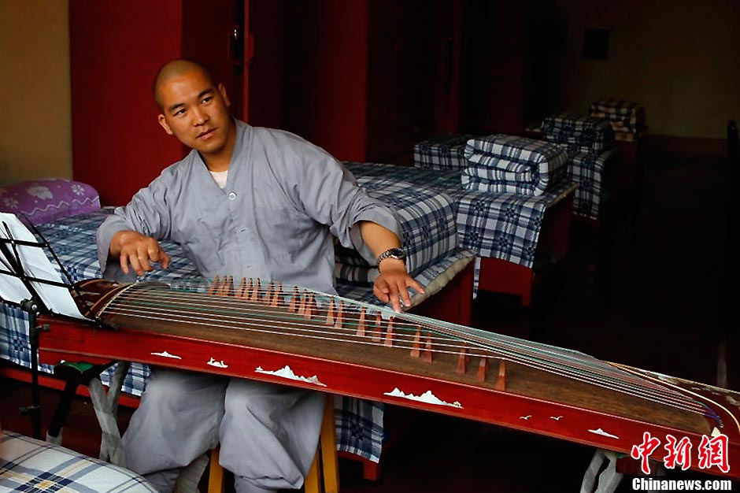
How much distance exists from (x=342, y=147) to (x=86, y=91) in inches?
87.1

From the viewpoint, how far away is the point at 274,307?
77.0 inches

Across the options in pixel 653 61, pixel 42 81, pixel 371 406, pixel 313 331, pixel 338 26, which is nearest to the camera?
pixel 313 331

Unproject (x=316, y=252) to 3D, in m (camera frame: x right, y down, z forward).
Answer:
(-0.14, 0.02, 2.43)

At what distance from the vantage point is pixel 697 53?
12.3 meters

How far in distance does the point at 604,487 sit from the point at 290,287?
87cm

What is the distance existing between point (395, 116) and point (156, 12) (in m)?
2.82

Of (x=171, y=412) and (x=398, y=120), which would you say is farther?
(x=398, y=120)

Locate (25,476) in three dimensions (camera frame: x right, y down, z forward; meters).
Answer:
(-0.57, 0.38, 1.52)

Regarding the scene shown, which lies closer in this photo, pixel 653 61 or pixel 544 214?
pixel 544 214

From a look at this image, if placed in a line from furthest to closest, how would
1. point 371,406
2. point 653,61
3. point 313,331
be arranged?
1. point 653,61
2. point 371,406
3. point 313,331

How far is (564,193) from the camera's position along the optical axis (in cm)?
470

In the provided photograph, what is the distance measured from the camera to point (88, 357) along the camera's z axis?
1792mm

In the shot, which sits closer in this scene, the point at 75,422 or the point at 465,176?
the point at 75,422

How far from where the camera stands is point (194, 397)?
6.75 feet

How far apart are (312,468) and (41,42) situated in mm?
2734

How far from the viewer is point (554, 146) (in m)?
4.89

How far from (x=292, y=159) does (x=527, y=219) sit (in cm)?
217

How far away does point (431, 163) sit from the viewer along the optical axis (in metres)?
5.61

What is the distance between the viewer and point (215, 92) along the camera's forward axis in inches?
90.2

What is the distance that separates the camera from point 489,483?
2619mm

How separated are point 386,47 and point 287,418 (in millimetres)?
4505

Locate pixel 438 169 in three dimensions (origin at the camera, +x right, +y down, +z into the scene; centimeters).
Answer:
(41, -46, 546)
